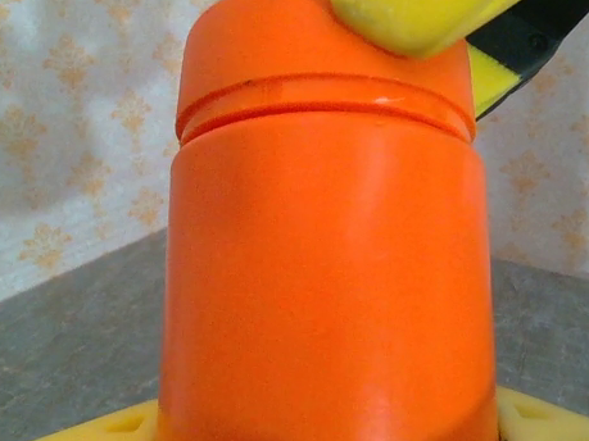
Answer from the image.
> Less than 5 inches between the lens and the bottle seen at (326, 308)?
yes
> Less than 47 inches between the lens and the surface at (544, 109)?
yes
> Less than 5.9 inches between the lens and the surface at (317, 214)?
yes
> Less than 40 inches between the lens and the surface at (21, 181)?
yes
> Less than 1 inch between the lens and the surface at (461, 44)?
no
> Less than 1 inch between the lens and the surface at (202, 151)?
no
> Given 5 inches, is the surface at (250, 105) nearer the camera than that?
yes
> distance the bottle seen at (326, 308) and the surface at (317, 214)
Report lengths in inches.
0.4 inches
